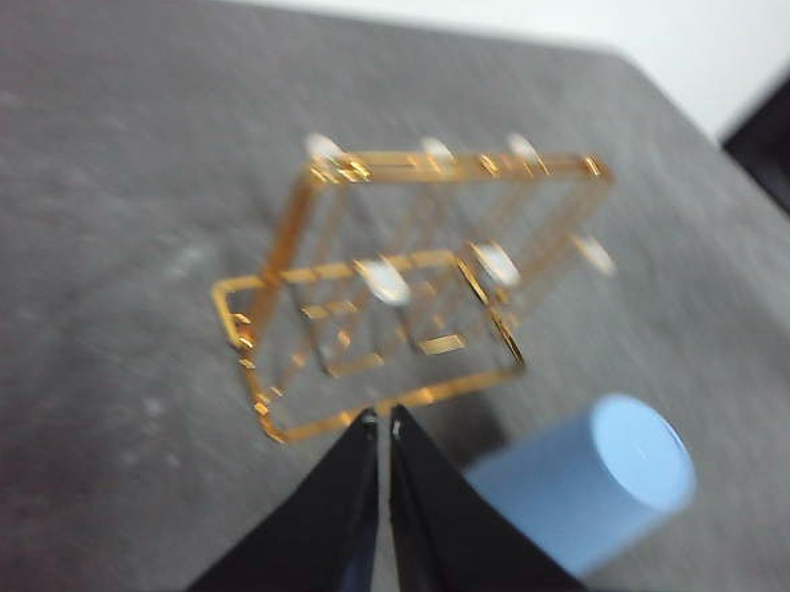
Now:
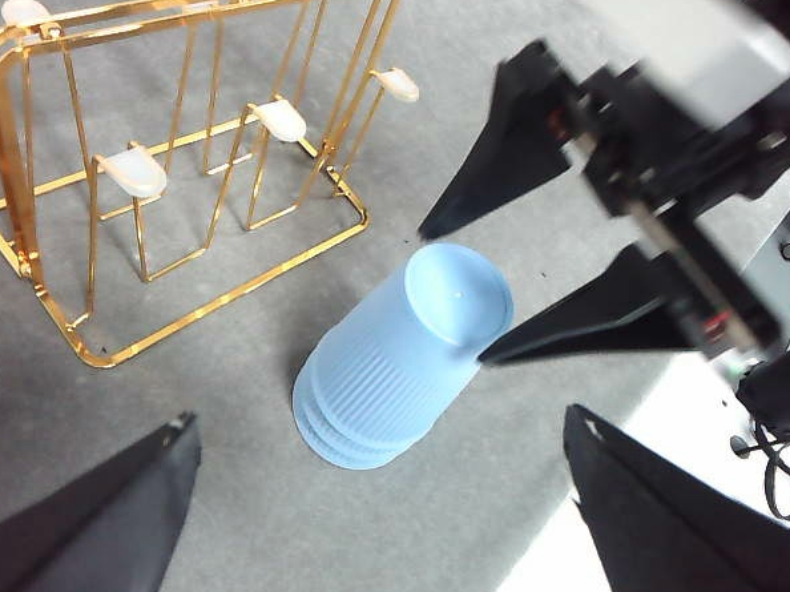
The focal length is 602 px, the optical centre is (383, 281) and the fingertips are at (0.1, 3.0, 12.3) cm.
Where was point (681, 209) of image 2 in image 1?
out of view
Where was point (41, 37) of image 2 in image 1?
[353, 171]
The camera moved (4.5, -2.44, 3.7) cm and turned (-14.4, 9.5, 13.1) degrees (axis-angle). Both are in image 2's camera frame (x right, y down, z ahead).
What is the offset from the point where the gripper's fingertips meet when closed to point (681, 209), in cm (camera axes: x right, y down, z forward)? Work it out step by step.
In image 1: out of view, so can't triangulate
Depth by eye ≈ 22.8 cm
Right of the camera = (x - centre x) * depth / focal length = (681 - 383) * 22.8 / 602 = 11.3 cm
Down from the camera = (y - centre y) * depth / focal length = (209 - 281) * 22.8 / 602 = -2.7 cm
Offset = (right, down, depth) - fingertips = (11.3, -2.7, 22.8) - (0.1, 3.0, 12.3) = (11.2, -5.7, 10.5) cm
Between the fingers? no
